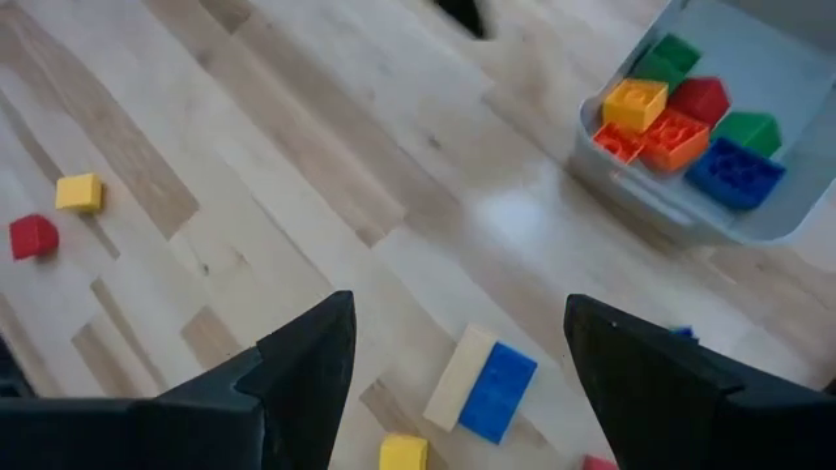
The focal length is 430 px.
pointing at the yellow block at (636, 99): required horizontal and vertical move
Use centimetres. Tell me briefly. Approximately 14.2 cm to the right and 4.3 cm up.
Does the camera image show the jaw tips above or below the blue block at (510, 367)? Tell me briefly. In the camera image, the jaw tips are above the blue block at (510, 367).
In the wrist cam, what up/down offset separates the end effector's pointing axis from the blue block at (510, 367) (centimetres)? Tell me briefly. That's 13.8 cm down, gripper frame.
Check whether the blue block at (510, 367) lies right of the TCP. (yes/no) yes
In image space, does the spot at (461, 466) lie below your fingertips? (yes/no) Yes.
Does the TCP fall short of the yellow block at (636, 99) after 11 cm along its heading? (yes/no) yes
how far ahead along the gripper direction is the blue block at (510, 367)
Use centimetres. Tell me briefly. The blue block at (510, 367) is 15.6 cm ahead.
